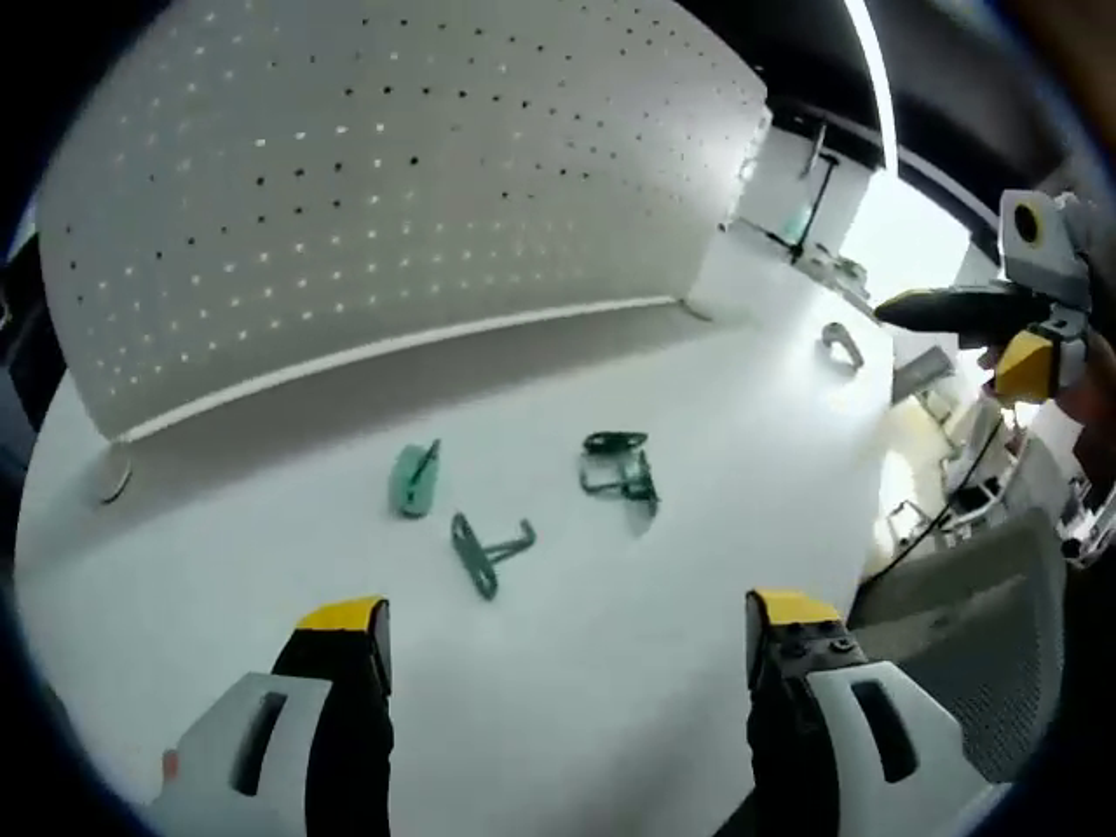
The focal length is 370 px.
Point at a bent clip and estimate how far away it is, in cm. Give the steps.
Location: (640, 489)
Endpoints: (591, 494), (652, 481)
Apparent span = sqrt((652 - 591)^2 + (494 - 481)^2) = 62 px
Actual span: about 3.9 cm
Distance = focal length * actual span / apparent span = 370 * 3.9 / 62 = 23.3 cm
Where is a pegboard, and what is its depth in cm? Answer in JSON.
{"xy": [386, 194], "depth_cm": 18.9}
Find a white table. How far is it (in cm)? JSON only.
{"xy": [698, 436], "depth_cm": 28.7}
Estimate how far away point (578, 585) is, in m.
0.178
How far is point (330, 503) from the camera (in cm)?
17.3
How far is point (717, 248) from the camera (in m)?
1.018
